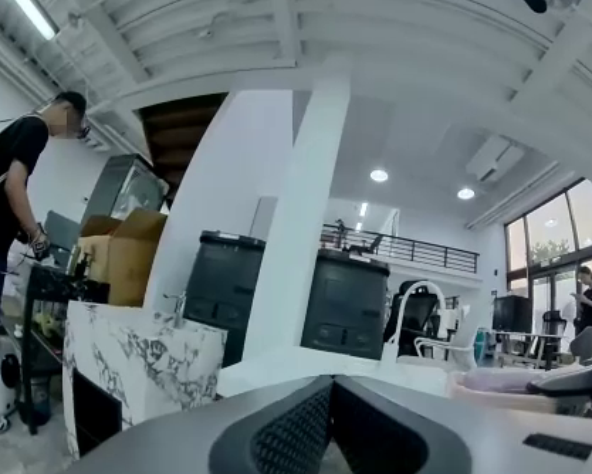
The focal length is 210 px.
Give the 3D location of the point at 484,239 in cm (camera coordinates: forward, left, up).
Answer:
(530.9, -596.1, 13.4)

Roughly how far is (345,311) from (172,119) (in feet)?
9.881

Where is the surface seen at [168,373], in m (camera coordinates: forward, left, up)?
(0.555, 0.418, -0.409)

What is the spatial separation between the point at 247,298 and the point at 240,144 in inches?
61.57

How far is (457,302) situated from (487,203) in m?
3.215

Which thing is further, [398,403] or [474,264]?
[474,264]

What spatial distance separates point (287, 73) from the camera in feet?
5.405

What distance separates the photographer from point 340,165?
5.779 meters

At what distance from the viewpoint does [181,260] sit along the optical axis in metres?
1.493

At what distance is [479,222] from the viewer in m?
5.375

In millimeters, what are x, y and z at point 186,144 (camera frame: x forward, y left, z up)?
(2781, 1488, 1274)

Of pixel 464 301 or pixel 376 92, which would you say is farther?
pixel 464 301

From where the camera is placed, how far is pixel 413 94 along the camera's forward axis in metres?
1.488

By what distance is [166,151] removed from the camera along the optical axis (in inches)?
116.26

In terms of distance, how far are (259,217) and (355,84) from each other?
1864mm

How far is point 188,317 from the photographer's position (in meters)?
1.309

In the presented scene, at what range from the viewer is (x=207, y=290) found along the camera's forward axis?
137.4cm

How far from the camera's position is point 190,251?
1608mm

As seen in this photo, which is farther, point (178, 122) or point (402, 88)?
point (178, 122)

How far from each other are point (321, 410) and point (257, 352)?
879mm

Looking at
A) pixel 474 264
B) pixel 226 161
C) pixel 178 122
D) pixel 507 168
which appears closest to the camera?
pixel 226 161

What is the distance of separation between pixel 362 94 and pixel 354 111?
331.3 cm

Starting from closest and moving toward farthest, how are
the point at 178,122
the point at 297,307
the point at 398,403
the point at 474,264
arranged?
the point at 398,403 → the point at 297,307 → the point at 178,122 → the point at 474,264
